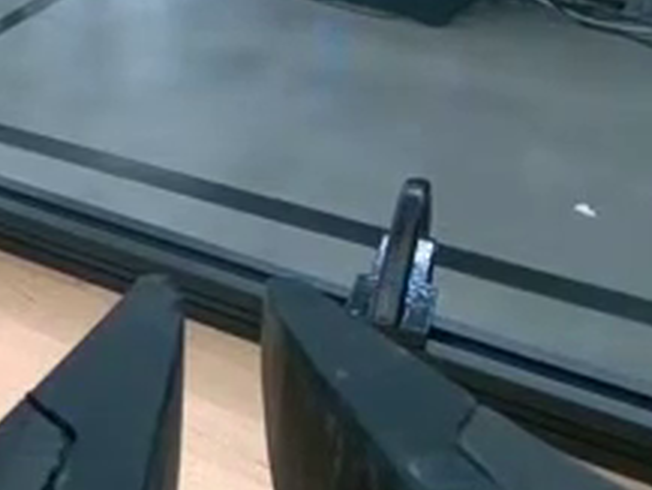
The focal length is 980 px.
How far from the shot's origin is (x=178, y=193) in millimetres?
1764

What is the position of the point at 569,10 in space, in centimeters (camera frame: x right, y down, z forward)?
(60.3, -59.9, 261.8)

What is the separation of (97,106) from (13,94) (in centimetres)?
19.5

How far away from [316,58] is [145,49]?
1.311ft

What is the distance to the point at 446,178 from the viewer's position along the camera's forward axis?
1.873 metres

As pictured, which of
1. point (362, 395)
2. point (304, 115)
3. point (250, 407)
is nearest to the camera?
point (362, 395)

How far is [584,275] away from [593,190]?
27.0cm

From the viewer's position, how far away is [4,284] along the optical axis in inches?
13.94

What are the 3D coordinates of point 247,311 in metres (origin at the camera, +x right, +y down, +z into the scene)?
(-0.028, 0.023, 0.344)

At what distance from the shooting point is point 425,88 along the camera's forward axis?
2178mm

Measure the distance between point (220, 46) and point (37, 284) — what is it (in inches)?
78.86

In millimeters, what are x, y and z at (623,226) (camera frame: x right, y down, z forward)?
(490, -34, 1784)

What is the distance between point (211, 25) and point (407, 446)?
94.51 inches

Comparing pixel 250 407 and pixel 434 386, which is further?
pixel 250 407

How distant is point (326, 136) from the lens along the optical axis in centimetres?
197.2

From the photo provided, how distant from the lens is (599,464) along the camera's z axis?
31.3cm

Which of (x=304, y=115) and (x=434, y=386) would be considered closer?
(x=434, y=386)

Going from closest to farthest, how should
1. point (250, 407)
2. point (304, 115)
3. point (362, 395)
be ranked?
1. point (362, 395)
2. point (250, 407)
3. point (304, 115)

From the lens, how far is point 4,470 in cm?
6.3

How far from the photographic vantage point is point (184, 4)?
2.487 m

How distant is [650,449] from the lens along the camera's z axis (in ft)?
1.020

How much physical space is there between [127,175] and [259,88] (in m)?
0.451
